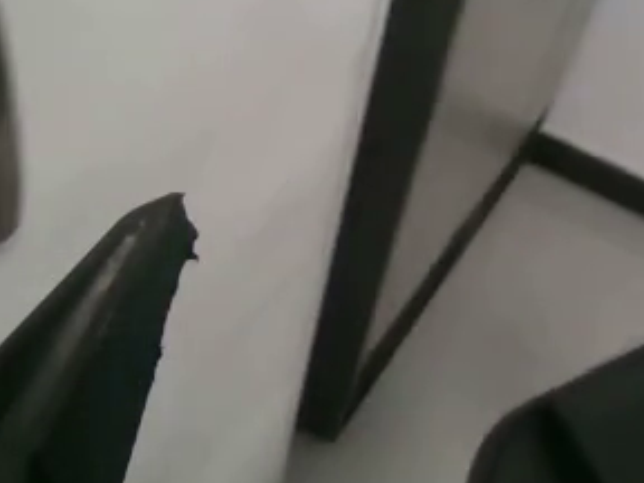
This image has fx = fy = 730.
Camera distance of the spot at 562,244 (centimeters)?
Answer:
Roughly 110.7 centimeters.
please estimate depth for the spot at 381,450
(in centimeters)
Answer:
Approximately 81.5 centimeters.
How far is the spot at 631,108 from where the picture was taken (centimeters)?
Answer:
I'd estimate 103.0 centimeters.
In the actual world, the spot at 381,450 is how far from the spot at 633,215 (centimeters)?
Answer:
Close to 65.5 centimeters.
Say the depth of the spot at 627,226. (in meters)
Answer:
I'd estimate 1.170 meters.
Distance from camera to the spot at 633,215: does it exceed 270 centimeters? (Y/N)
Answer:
N.
